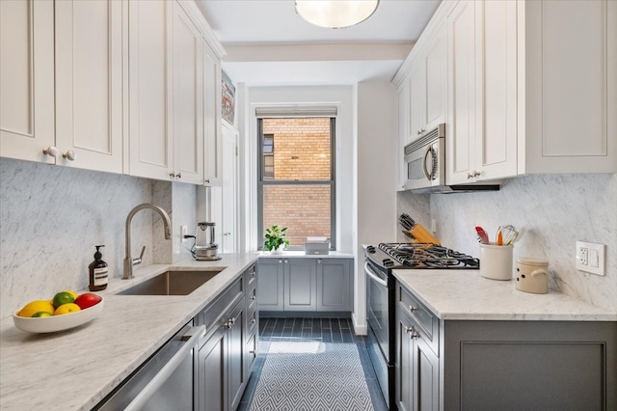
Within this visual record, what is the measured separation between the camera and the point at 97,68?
123 cm

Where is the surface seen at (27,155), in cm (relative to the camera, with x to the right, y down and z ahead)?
(-78, -14, 92)

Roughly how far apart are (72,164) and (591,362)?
1.96m

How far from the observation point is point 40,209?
1308 mm

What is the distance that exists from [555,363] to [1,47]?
6.60ft

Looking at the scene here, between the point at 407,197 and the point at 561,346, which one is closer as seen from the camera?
the point at 561,346

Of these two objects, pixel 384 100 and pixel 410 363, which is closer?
pixel 410 363

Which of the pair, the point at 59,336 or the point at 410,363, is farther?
the point at 410,363

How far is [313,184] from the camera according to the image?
13.6 feet

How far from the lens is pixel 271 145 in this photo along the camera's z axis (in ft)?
13.7

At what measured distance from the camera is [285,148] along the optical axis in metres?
4.16

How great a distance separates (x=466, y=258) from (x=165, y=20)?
7.68 feet

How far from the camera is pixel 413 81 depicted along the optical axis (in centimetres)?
274

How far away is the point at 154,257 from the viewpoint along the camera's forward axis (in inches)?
86.9

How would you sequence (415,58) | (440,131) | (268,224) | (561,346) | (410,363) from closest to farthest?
(561,346), (410,363), (440,131), (415,58), (268,224)

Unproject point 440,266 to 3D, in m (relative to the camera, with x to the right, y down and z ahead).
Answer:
(0.80, 0.37, 1.99)

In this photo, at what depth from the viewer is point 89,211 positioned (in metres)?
1.60

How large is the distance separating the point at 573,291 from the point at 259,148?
3.43 metres

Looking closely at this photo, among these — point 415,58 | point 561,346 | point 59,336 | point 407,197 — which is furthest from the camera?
point 407,197

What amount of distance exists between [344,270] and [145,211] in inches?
88.9

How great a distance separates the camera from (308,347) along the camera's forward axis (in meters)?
3.04

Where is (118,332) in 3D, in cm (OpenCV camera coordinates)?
(-61, 40, 104)

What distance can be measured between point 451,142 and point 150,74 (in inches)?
67.9
